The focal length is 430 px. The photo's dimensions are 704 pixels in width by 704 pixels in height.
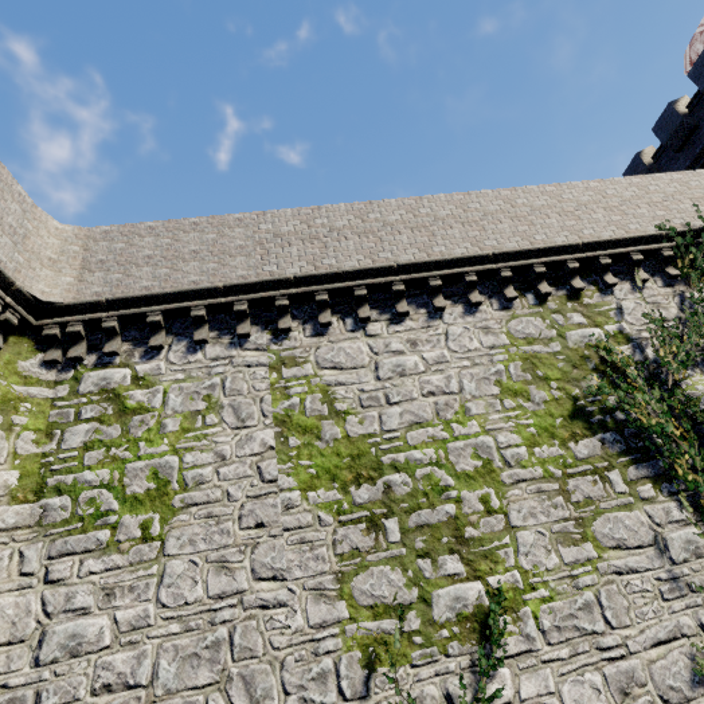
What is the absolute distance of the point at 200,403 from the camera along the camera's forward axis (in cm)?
991

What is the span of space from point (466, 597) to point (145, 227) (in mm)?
11671

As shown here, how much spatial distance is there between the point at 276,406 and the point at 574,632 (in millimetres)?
7333

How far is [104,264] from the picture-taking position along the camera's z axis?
36.9 feet

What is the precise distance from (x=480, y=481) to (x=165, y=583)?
637cm

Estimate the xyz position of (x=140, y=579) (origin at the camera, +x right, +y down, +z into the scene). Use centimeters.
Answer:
(-385, 417, 822)

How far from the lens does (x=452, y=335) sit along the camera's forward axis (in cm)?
1081

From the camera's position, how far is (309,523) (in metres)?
8.65

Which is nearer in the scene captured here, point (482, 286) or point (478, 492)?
point (478, 492)

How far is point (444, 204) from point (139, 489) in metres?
10.5

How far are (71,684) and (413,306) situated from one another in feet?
32.4

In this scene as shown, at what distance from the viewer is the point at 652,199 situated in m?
12.7

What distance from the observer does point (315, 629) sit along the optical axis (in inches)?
306

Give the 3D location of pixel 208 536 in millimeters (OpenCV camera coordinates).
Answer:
(-2735, 3563, 8555)

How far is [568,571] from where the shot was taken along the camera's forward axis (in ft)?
26.8

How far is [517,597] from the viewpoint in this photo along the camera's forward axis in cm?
796

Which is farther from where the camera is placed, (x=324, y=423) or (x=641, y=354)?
(x=641, y=354)

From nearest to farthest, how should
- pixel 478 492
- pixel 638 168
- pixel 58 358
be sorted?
pixel 478 492 < pixel 58 358 < pixel 638 168

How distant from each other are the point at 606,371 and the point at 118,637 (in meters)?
11.6

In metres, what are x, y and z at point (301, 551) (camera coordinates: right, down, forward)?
(-0.94, 3.84, 8.41)

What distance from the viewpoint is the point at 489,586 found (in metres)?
8.05

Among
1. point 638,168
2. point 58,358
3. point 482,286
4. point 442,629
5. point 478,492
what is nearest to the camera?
point 442,629

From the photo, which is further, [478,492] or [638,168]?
[638,168]
